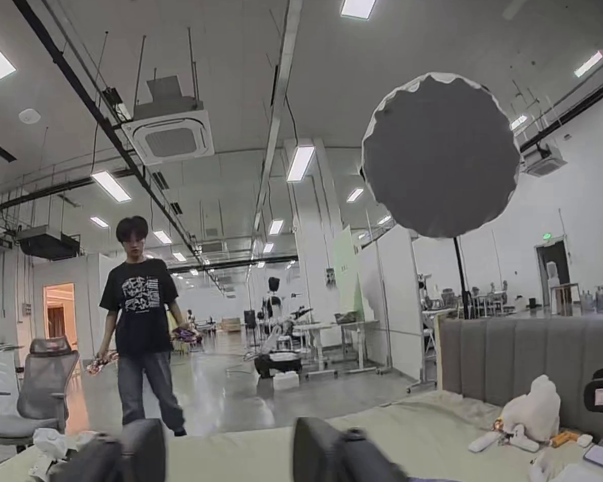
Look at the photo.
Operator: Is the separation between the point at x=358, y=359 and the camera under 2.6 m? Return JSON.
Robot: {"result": false}
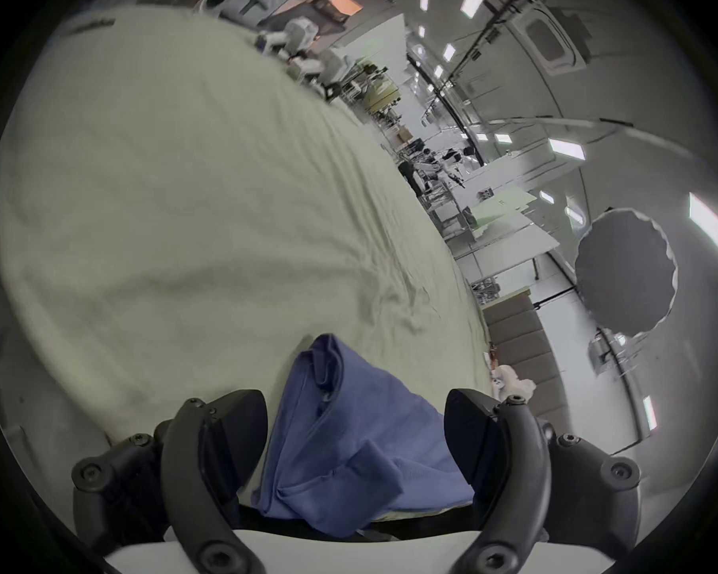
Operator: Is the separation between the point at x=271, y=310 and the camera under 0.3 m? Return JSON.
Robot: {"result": true}
